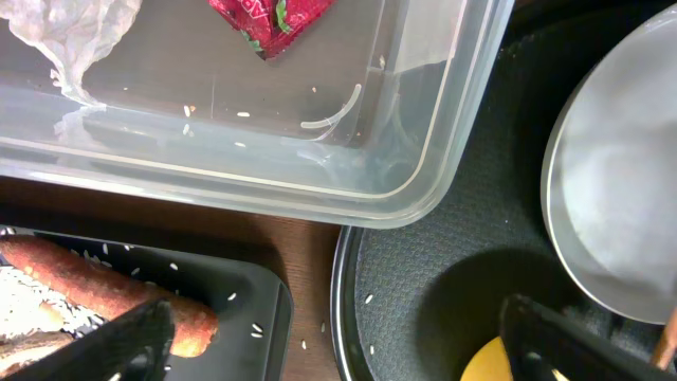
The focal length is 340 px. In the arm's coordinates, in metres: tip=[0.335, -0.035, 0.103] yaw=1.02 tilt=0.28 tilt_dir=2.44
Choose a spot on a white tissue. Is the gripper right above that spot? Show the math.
White tissue: at (74, 30)
Where the gripper would land: (329, 215)
Error right in the picture ≈ -0.119 m
Error up in the picture ≈ 0.095 m
Picture right, in the arm's axes = (cos(yaw), sin(yaw)) = (cos(1.02), sin(1.02)) = (0.523, 0.852)
Picture up, in the arm's axes = (-sin(yaw), cos(yaw)) = (-0.852, 0.523)
Move = error right × picture right + error up × picture up = -0.119 × (0.523, 0.852) + 0.095 × (-0.852, 0.523) = (-0.143, -0.052) m
Goal = tip + move = (0.335, -0.035) + (-0.143, -0.052) = (0.192, -0.087) m
Distance to move = √((-0.143)² + (-0.052)²) = 0.152 m
Lined up (within 0.02 m)? 0.152 ≥ 0.02, so no
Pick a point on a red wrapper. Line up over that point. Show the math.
Red wrapper: at (271, 20)
Where the gripper would land: (329, 215)
Error right in the picture ≈ -0.028 m
Error up in the picture ≈ 0.101 m
Picture right, in the arm's axes = (cos(yaw), sin(yaw)) = (cos(1.02), sin(1.02)) = (0.523, 0.852)
Picture up, in the arm's axes = (-sin(yaw), cos(yaw)) = (-0.852, 0.523)
Move = error right × picture right + error up × picture up = -0.028 × (0.523, 0.852) + 0.101 × (-0.852, 0.523) = (-0.101, 0.029) m
Goal = tip + move = (0.335, -0.035) + (-0.101, 0.029) = (0.234, -0.006) m
Distance to move = √((-0.101)² + 0.029²) = 0.105 m
Lined up before the move (within 0.02 m)? 0.105 ≥ 0.02, so no
